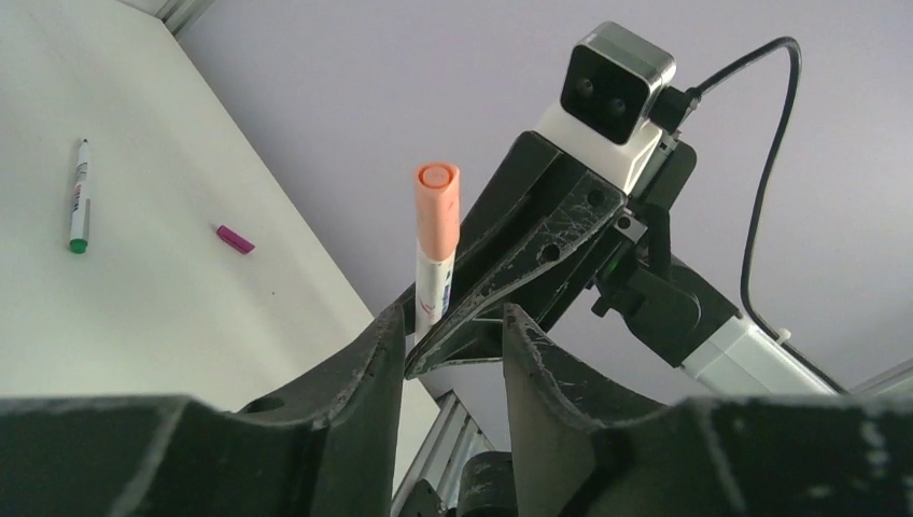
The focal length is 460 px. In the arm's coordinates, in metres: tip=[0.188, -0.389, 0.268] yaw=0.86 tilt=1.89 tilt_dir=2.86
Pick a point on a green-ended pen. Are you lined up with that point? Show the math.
Green-ended pen: at (81, 196)
Spot straight below the gripper: below the picture
Offset right in the picture ≈ -0.180 m
Offset up in the picture ≈ 0.228 m
Picture right, in the arm's axes = (cos(yaw), sin(yaw)) = (cos(0.86), sin(0.86)) = (0.652, 0.758)
Picture up, in the arm's axes = (-sin(yaw), cos(yaw)) = (-0.758, 0.652)
Move = offset right × picture right + offset up × picture up = -0.180 × (0.652, 0.758) + 0.228 × (-0.758, 0.652) = (-0.290, 0.012) m
New position = tip + move = (0.188, -0.389) + (-0.290, 0.012) = (-0.102, -0.377) m
Length of the move = √((-0.290)² + 0.012²) = 0.290 m
Lined up (within 0.02 m)? 0.290 ≥ 0.02, so no
